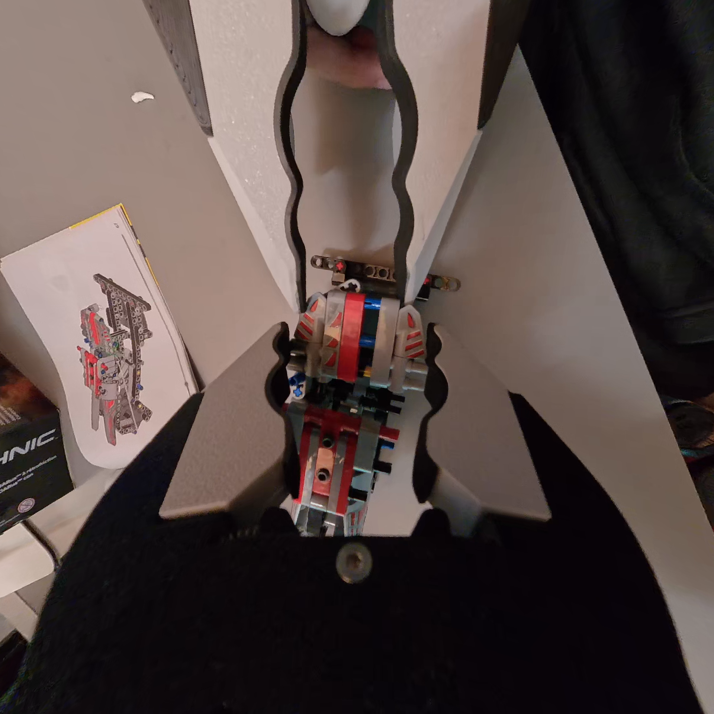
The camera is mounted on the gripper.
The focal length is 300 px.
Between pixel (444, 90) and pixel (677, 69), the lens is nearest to pixel (444, 90).
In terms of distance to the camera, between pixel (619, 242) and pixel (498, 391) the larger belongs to pixel (619, 242).
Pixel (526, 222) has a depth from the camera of 167 millimetres.
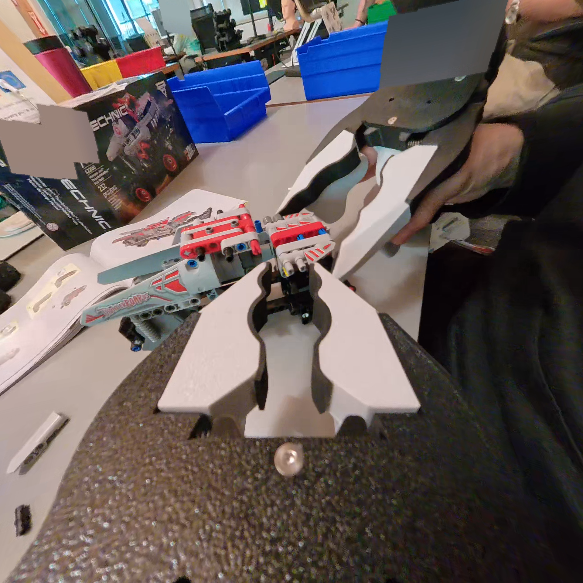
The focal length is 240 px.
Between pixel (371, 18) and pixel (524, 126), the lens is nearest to pixel (524, 126).
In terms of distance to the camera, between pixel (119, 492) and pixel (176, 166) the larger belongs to pixel (176, 166).
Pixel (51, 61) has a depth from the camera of 453 millimetres.
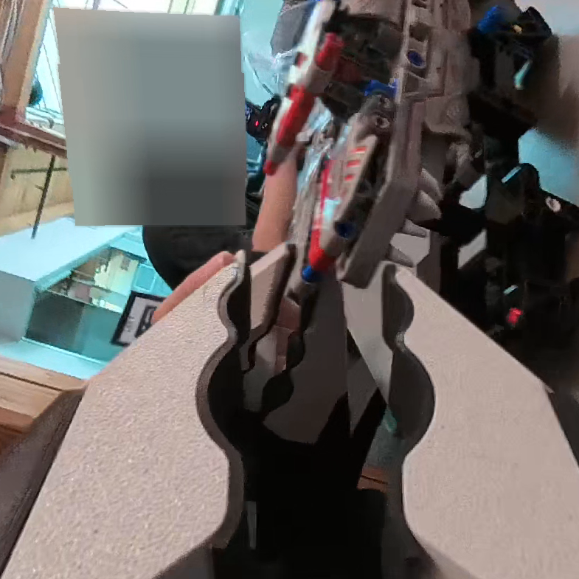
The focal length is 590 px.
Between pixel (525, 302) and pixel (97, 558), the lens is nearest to pixel (97, 558).
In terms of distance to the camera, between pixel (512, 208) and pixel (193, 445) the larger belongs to pixel (512, 208).
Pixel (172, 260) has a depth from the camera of 1394 millimetres.
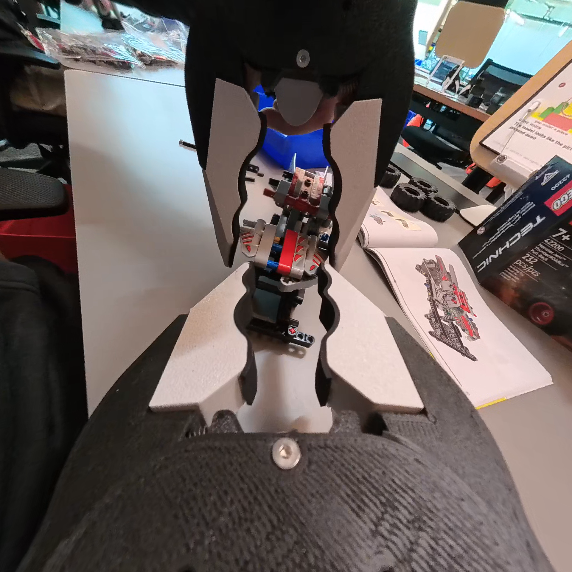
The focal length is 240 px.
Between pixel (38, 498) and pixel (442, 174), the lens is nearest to pixel (38, 498).
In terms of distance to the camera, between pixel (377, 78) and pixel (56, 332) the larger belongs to pixel (56, 332).
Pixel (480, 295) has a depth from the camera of 304 millimetres.
